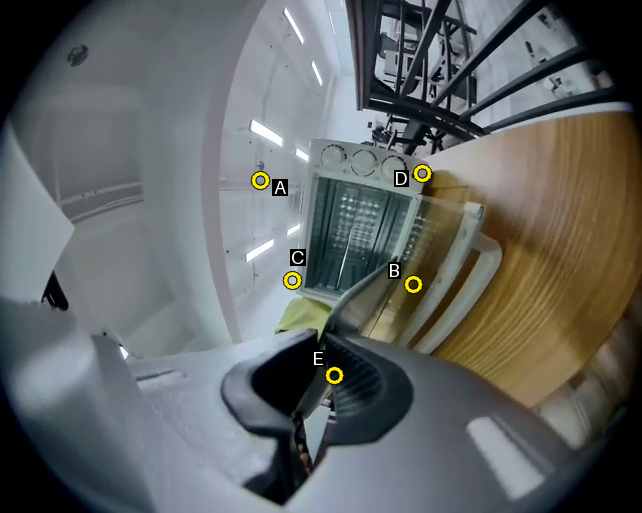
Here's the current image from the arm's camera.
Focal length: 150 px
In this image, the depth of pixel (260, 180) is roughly 344.8 centimetres.
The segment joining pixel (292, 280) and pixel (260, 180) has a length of 298.7 centimetres.
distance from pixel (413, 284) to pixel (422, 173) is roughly 23.5 centimetres
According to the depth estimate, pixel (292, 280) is 460.2 centimetres from the camera.
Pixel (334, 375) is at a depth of 9.3 centimetres.
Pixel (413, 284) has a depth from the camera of 28.8 centimetres.
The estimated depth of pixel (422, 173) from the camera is 25.5 centimetres.
